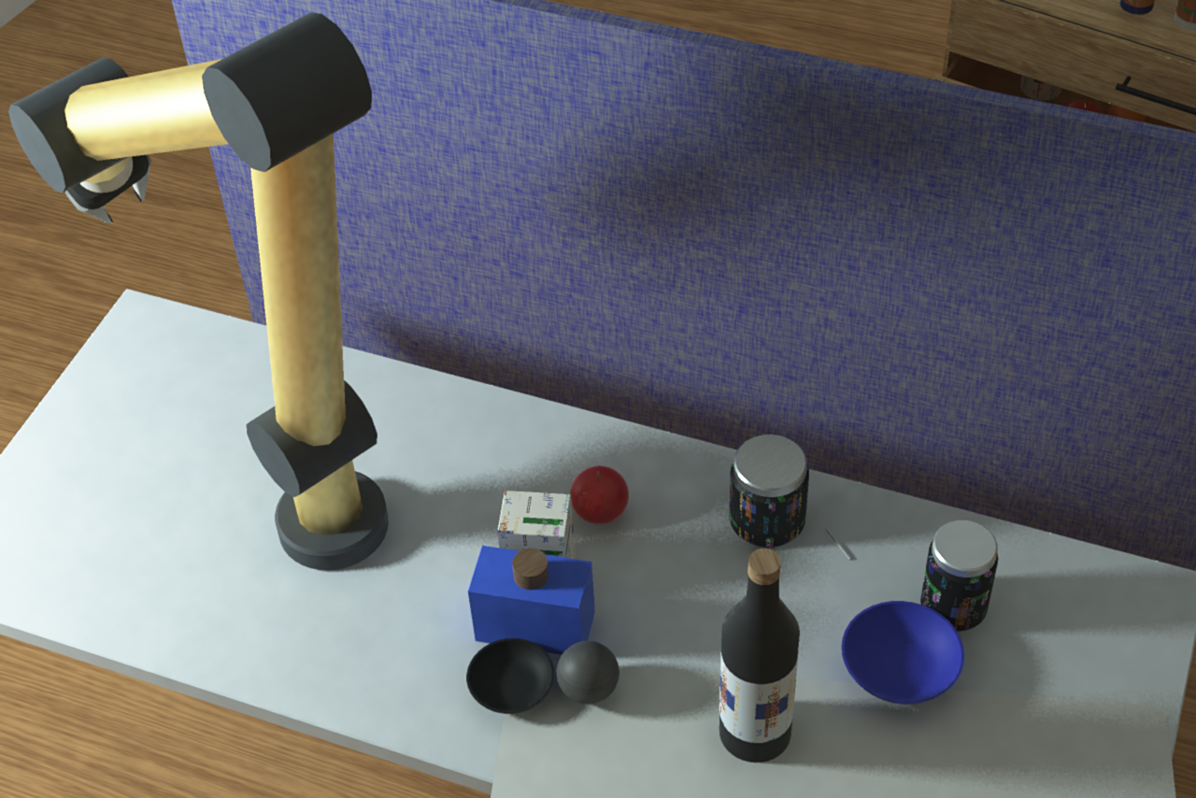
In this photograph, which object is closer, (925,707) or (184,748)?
(925,707)

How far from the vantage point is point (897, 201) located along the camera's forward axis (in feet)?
7.089

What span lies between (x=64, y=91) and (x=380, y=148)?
668 mm

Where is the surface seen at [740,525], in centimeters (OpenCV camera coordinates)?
(16.1, 14.3, 208.1)

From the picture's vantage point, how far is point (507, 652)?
2000 mm

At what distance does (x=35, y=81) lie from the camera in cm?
415.7

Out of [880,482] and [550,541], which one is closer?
[550,541]

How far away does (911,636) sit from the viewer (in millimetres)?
1999

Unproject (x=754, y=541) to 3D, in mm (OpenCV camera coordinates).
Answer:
(177, 161, 2085)

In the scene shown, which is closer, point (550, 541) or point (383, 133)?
point (550, 541)

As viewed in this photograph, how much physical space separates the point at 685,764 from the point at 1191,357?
0.789m

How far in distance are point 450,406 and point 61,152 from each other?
633 mm

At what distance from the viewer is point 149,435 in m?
2.238

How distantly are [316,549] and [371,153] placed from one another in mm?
613

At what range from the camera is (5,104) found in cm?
410.8

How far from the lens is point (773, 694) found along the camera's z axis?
71.51 inches

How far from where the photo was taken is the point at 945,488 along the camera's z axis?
98.56 inches

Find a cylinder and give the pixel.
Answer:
[530,569]
